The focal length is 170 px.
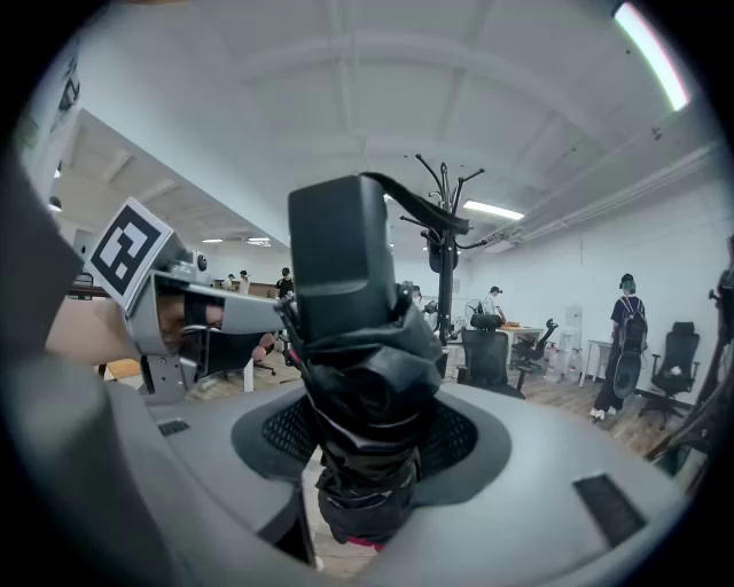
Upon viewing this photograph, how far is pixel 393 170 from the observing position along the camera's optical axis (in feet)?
9.608

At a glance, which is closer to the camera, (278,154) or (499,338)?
(499,338)

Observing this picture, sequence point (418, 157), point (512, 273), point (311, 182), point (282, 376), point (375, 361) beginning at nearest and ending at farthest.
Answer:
point (375, 361)
point (418, 157)
point (282, 376)
point (311, 182)
point (512, 273)

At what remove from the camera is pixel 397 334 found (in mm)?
70

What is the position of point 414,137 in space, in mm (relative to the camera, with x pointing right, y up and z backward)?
(733, 2424, -2140)

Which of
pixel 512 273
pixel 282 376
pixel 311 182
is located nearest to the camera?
pixel 282 376

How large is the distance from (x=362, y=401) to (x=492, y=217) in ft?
16.017

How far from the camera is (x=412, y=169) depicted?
2.844 meters

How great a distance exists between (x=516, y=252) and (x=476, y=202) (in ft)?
8.657

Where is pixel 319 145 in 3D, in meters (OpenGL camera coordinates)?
(-0.797, 2.392, -2.283)

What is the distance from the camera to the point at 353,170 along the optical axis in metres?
2.865

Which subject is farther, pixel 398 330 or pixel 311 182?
pixel 311 182

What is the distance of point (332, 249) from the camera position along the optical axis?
7.0cm

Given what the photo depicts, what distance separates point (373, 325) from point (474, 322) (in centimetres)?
208.8

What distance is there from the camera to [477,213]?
353.2cm

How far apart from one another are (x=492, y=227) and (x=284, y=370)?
5641 millimetres

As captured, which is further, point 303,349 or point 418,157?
point 418,157

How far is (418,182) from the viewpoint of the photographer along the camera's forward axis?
319.3 cm

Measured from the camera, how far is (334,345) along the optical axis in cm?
7.0

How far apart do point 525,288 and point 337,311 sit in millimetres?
5149

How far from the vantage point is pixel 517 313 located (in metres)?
3.577

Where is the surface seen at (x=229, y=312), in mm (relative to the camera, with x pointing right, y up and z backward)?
(-106, -17, -111)

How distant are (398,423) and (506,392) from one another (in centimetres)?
186.0
